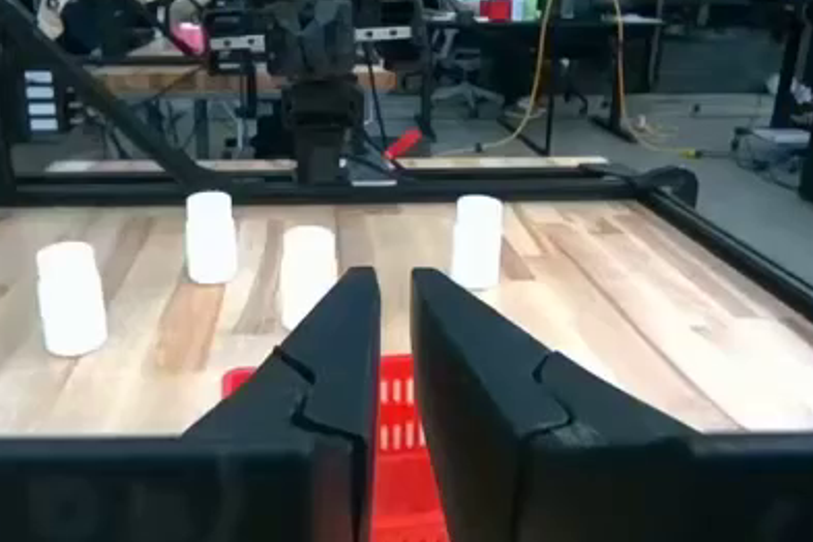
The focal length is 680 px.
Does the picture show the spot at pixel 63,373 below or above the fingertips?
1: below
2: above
1
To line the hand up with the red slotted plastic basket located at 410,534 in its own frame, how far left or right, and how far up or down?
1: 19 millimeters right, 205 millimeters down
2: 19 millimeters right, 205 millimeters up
1
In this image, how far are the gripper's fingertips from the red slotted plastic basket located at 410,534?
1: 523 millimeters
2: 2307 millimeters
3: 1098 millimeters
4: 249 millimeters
4
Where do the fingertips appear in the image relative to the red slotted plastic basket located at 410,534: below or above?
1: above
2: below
1
